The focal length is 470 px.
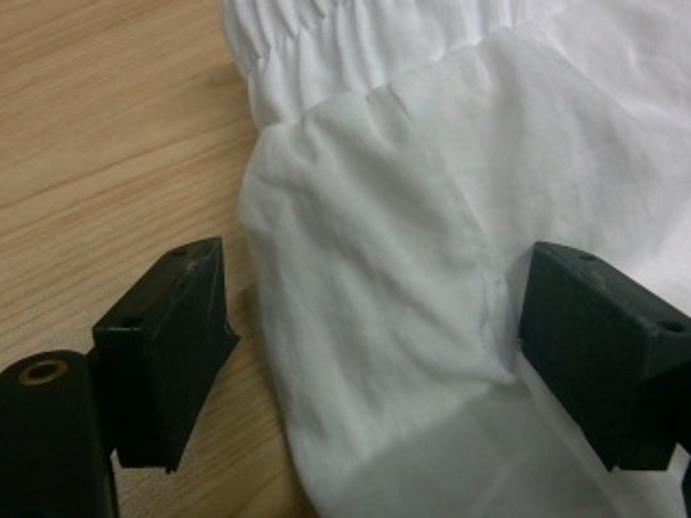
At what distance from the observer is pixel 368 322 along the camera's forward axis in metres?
0.092

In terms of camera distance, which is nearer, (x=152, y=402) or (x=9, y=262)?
(x=152, y=402)

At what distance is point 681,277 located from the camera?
0.110 metres

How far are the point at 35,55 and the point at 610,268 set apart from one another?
0.165 meters

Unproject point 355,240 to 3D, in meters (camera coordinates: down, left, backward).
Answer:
(-0.004, -0.002, -0.095)

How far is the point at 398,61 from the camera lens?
122 millimetres

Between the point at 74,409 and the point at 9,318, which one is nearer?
the point at 74,409

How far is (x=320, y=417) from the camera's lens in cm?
8.9

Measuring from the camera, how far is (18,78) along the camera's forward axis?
0.443 ft

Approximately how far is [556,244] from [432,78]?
52mm

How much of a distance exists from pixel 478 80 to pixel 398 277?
6.1 centimetres

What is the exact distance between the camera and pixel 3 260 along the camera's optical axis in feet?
0.360

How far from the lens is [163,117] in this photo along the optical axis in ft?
0.429

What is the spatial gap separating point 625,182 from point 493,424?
0.207 ft

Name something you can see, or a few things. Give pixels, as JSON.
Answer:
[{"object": "gathered elastic band", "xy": [361, 33]}]

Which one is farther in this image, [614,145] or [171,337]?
[614,145]

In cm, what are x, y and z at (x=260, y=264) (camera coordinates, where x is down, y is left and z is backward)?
(0.1, 1.8, -9.6)

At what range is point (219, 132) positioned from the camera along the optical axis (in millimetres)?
130
